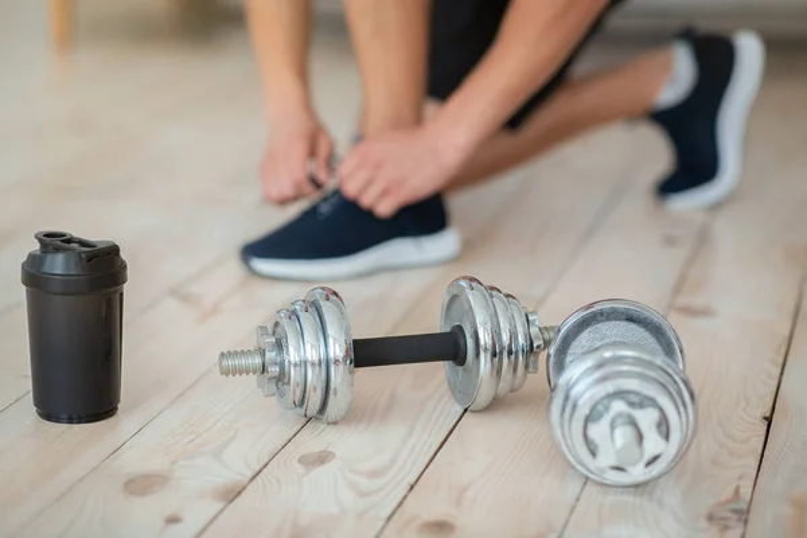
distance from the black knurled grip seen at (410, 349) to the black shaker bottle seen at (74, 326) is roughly 36 centimeters
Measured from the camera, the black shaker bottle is 204 centimeters away.
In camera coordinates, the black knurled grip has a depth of 212 centimeters.
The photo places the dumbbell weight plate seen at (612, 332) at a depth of 205 centimeters.
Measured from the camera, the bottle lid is 202 centimeters away.
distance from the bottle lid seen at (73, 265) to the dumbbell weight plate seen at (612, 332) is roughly 56 centimeters
